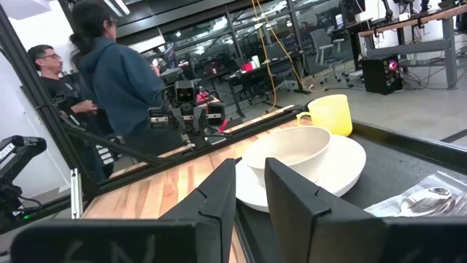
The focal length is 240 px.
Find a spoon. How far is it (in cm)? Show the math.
Pixel: (422, 203)
Opposite edges: (400, 207), (451, 196)
Span in the image = √((451 − 400)² + (207 − 196)²) = 52 px
Real span ≈ 6.2 cm
Depth = focal length × real span ÷ span in the image = 240 × 6.2 ÷ 52 = 28.6 cm
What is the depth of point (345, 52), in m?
4.245
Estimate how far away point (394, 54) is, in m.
2.855
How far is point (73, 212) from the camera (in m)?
0.629
